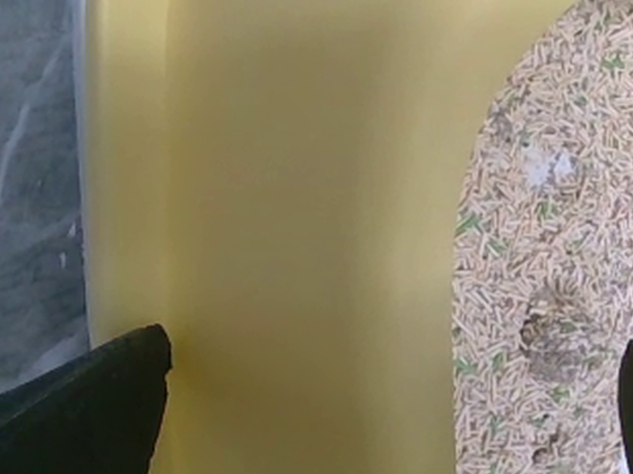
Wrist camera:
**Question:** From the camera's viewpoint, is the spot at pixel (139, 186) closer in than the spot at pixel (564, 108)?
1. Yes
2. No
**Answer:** 1.

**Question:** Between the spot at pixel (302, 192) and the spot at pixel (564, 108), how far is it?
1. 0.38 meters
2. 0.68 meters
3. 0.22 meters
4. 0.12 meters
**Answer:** 3.

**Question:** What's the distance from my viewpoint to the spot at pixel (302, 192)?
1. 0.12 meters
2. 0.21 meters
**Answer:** 1.

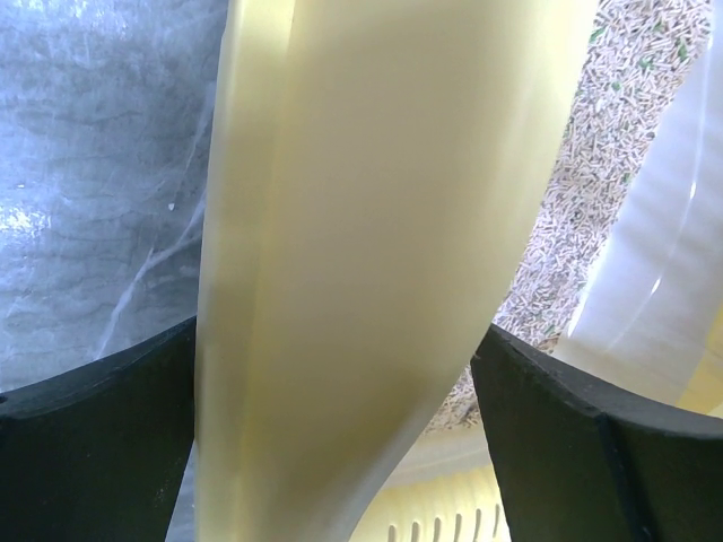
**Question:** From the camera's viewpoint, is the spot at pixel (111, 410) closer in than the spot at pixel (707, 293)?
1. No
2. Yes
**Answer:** 2.

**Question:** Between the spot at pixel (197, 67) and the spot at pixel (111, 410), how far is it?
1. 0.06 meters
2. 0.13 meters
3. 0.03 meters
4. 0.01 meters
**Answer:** 2.

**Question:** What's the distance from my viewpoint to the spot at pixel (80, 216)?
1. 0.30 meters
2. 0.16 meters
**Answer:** 2.

